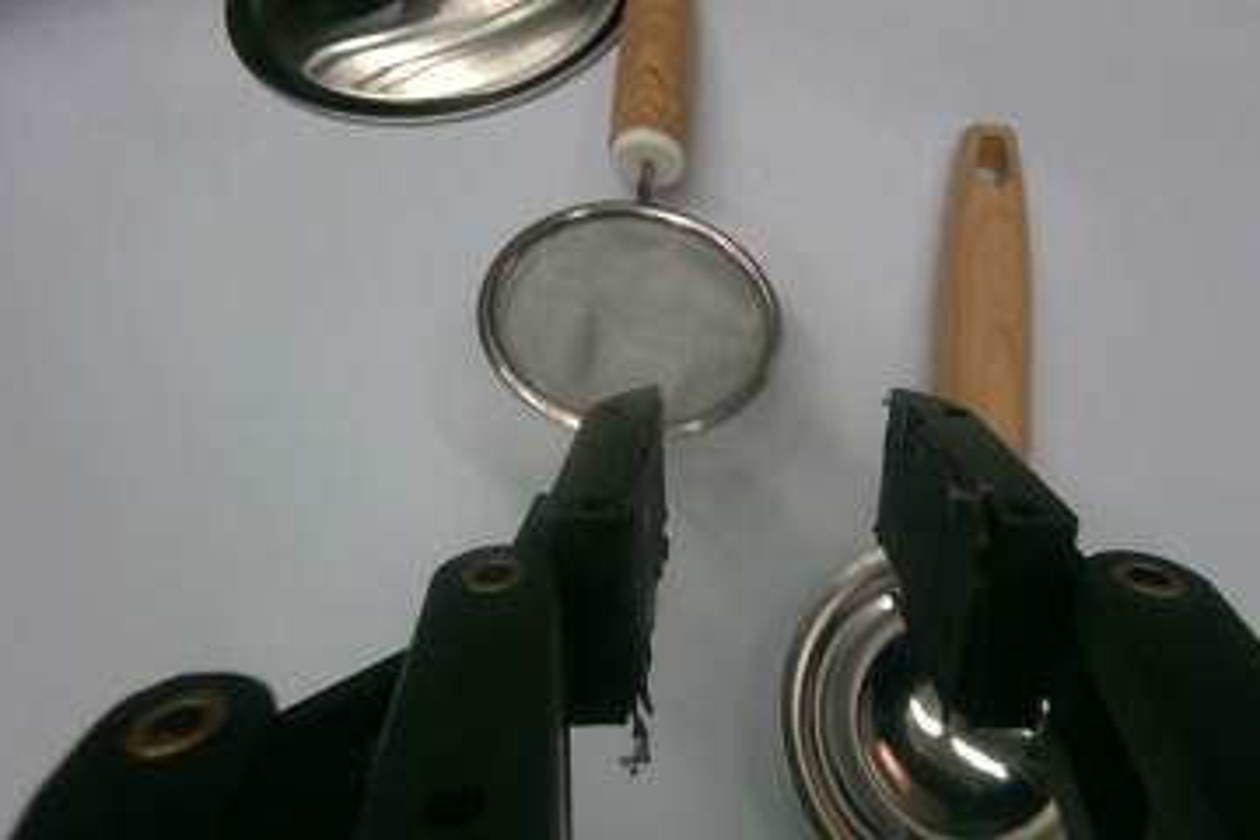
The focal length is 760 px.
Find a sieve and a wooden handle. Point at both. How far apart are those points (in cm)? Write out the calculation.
Sieve: pixel (624, 299), depth ≈ 20.6 cm
Wooden handle: pixel (985, 236), depth ≈ 19.9 cm
Difference across the image ≈ 9.6 cm
Depth difference = 20.6 - 19.9 = 0.7 cm
Total distance = sqrt(difference across the image^2 + depth difference^2) = sqrt(9.6^2 + 0.7^2) = 9.6 cm
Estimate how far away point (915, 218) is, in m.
0.222
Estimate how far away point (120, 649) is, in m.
0.171
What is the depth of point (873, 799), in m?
0.146
